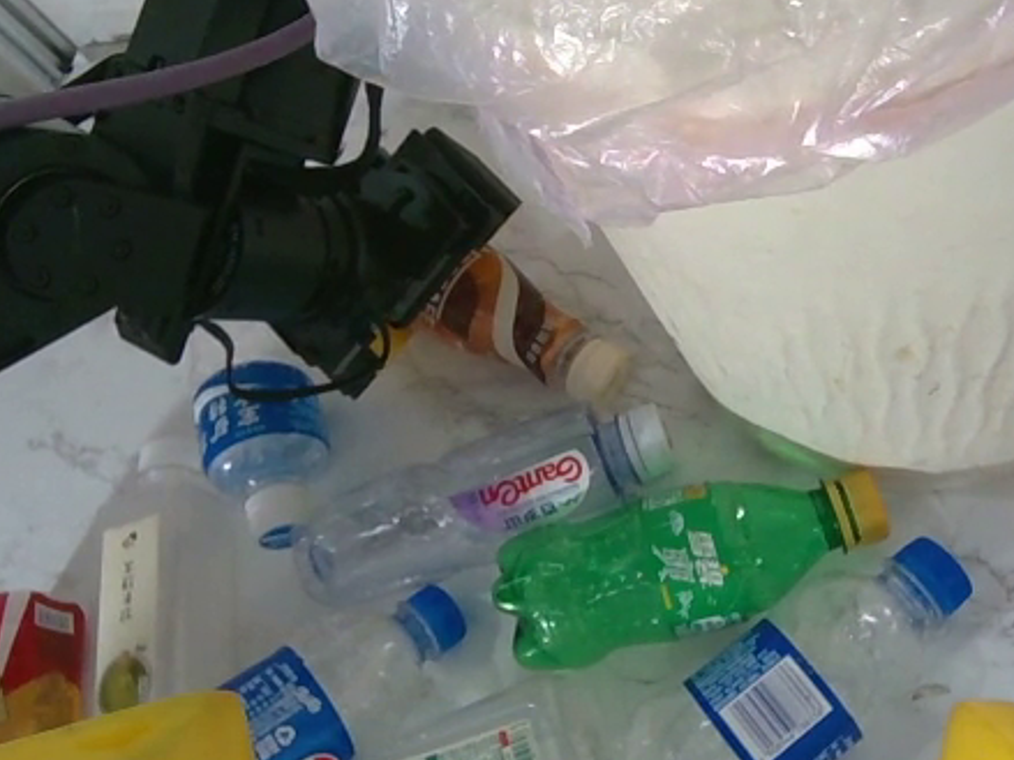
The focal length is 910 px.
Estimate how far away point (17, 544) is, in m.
0.541
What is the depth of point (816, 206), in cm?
19.5
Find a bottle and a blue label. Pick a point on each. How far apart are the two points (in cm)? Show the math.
Bottle: at (696, 560), depth ≈ 35.3 cm
Blue label: at (763, 698), depth ≈ 32.5 cm
Offset in the image plane ≈ 5.0 cm
Depth offset = 35.3 - 32.5 = 2.8 cm
Total distance = √(offset in the image plane² + depth offset²) = √(5.0² + 2.8²) = 5.7 cm
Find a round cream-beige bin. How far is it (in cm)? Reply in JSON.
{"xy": [943, 308], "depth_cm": 23.7}
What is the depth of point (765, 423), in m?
0.376
